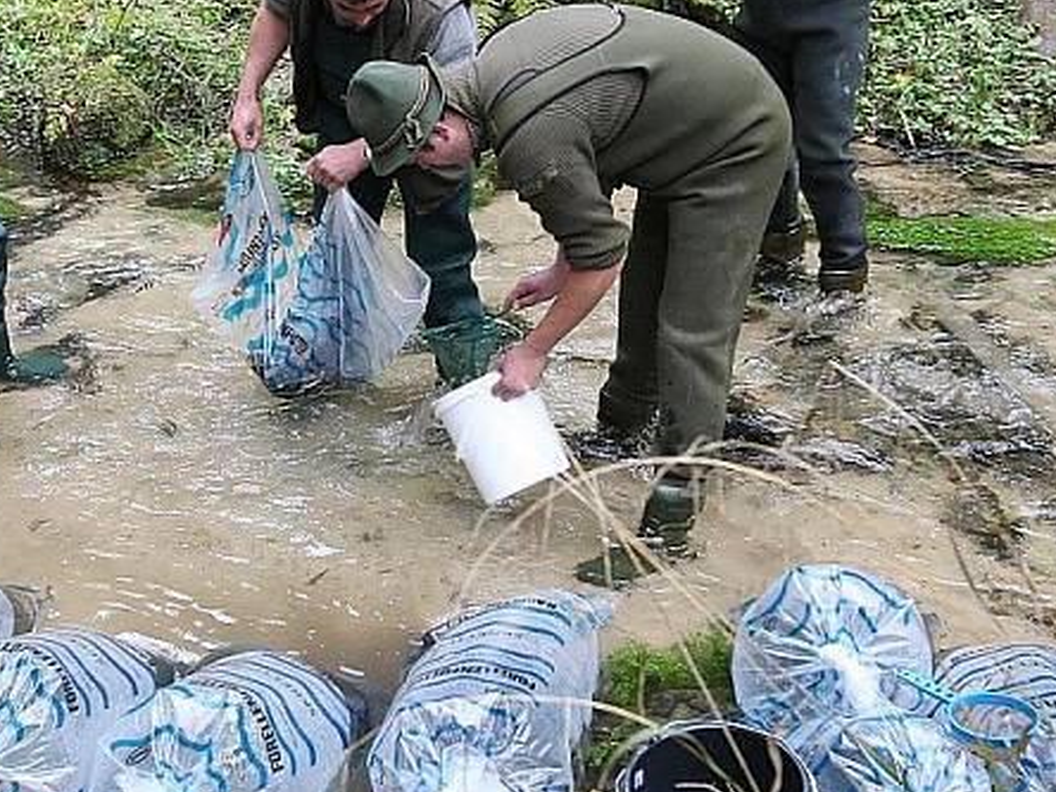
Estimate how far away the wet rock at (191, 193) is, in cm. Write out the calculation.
Edges: (146, 200), (225, 184)
True size ≈ 35.3 cm
Size in the image = sqrt((225 - 146)^2 + (200 - 184)^2) = 81 px
Focal length ≈ 1600 px
Distance = focal length * true size / size in the image = 1600 * 35.3 / 81 = 697.3 cm
